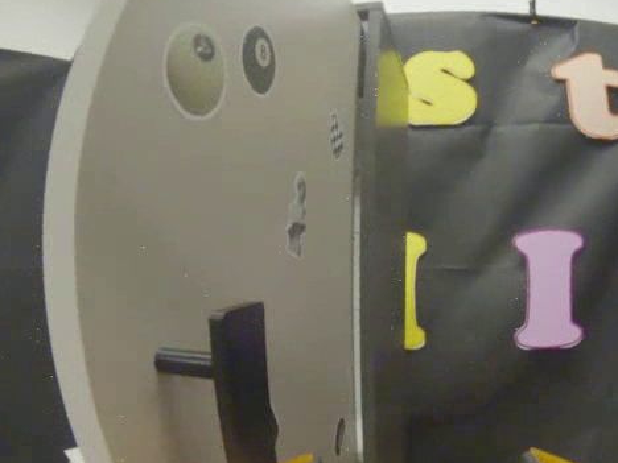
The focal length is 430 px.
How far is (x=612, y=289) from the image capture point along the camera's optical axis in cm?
72.7

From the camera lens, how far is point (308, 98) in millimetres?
331

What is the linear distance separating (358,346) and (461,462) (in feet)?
2.253

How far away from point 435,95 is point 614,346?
0.759 m

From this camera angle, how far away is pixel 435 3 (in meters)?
0.984

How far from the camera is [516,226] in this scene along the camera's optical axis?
826mm

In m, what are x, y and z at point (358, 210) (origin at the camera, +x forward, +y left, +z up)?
(0.439, -0.050, 0.025)

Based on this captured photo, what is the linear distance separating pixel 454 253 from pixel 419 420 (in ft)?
1.466

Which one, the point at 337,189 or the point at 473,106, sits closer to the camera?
the point at 337,189

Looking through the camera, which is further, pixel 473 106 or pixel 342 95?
pixel 473 106

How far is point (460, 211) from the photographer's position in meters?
0.868

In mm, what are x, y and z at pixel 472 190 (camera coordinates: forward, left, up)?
(865, -343, 108)

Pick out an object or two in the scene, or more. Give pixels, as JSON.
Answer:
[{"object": "shoe cabinet door", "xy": [205, 210]}]

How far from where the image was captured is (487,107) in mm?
860

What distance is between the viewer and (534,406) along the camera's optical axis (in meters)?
0.767

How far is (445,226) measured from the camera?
87.5 centimetres

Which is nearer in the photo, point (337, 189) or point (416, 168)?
point (337, 189)

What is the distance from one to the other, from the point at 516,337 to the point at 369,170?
62.2 cm
